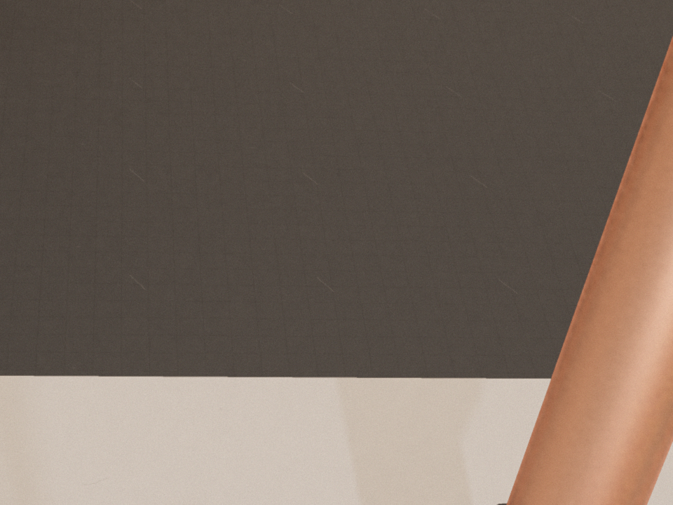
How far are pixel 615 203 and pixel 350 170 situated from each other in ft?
6.115

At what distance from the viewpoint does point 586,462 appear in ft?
1.898

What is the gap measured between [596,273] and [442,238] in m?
1.747

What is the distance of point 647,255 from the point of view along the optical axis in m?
0.542

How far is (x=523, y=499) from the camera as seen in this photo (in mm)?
602

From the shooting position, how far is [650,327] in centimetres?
55.1

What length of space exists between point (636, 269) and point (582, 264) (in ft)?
5.773

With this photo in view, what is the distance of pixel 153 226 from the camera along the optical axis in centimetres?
227.1

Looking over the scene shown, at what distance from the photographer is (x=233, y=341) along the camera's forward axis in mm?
2101

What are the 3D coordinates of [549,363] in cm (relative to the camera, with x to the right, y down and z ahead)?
(25.8, 13.4, 212.1)

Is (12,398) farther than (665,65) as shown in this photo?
Yes

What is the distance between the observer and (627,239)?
54.6 cm

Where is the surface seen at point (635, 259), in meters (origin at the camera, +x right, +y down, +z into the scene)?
(0.093, 0.002, 0.545)

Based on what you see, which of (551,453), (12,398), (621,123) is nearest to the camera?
(551,453)

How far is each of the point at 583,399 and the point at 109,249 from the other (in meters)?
1.694

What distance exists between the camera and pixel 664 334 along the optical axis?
1.808 feet

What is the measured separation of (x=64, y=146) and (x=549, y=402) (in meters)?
1.877

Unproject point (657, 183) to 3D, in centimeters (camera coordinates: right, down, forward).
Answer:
(9.8, -2.1, 53.3)

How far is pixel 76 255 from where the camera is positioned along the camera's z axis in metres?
2.208

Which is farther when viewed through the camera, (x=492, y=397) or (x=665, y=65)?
(x=492, y=397)

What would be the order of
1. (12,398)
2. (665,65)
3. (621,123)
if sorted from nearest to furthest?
(665,65)
(12,398)
(621,123)

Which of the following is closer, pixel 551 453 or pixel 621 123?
pixel 551 453

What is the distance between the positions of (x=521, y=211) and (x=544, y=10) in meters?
0.581
